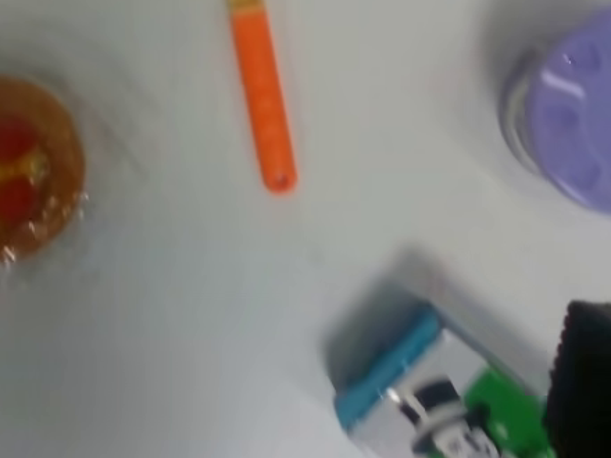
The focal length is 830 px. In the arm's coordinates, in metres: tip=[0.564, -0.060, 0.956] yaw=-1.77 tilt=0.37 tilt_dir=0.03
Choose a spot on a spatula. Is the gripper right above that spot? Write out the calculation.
Spatula: at (243, 0)
Going straight down, the gripper lands at: (245, 216)
Gap right in the image ≈ 0.000 m
Gap up in the image ≈ 0.084 m
Image right, in the arm's axes = (cos(yaw), sin(yaw)) = (cos(-1.77), sin(-1.77)) = (-0.198, -0.980)
Image up, in the arm's axes = (-sin(yaw), cos(yaw)) = (0.980, -0.198)
Move = gap right × image right + gap up × image up = 0.000 × (-0.198, -0.980) + 0.084 × (0.980, -0.198) = (0.082, -0.017) m
New position = tip + move = (0.564, -0.060) + (0.082, -0.017) = (0.646, -0.077) m
Length of the move = √(0.082² + (-0.017)²) = 0.084 m
Lined up (within 0.02 m)? 0.084 ≥ 0.02, so no
